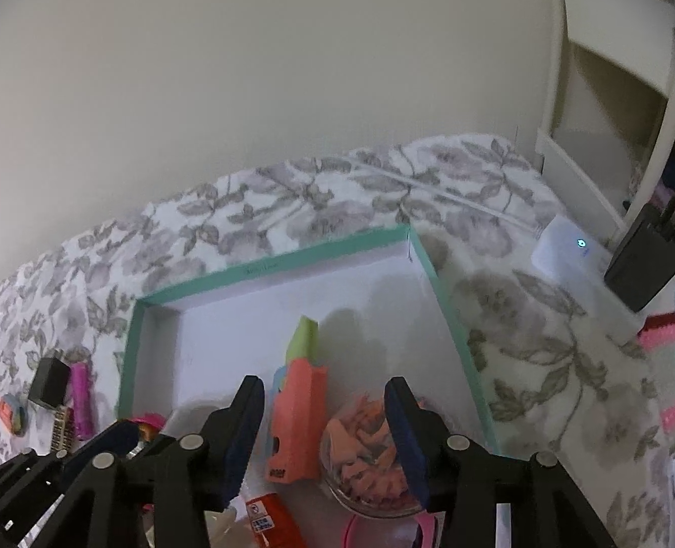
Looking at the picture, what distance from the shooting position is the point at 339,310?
21.5 cm

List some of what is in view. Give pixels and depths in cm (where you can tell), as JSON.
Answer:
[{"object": "orange carton", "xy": [280, 536], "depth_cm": 11.3}, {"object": "black adapter", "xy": [644, 259]}, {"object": "teal-rimmed white box", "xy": [265, 263], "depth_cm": 22.2}]

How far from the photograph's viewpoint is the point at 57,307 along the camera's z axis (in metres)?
0.282

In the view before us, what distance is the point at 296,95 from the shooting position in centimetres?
30.9

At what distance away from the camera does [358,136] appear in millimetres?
350

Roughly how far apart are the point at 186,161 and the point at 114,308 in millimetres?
203

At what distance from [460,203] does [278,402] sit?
0.230m

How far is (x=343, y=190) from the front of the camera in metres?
0.301

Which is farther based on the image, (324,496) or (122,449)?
(324,496)

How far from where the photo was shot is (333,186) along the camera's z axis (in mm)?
308

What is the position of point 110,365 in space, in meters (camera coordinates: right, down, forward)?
(-0.205, 0.078, 0.217)

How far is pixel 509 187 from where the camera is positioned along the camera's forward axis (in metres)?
0.279

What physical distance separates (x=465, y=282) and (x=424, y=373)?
0.261 feet

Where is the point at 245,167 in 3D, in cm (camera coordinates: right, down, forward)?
(-11.3, -13.6, 36.3)

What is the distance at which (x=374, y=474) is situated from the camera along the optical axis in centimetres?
11.5

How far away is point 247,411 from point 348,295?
141mm

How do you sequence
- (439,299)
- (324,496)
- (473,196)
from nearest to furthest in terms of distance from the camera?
(324,496) < (439,299) < (473,196)

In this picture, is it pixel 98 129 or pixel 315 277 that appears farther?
pixel 98 129
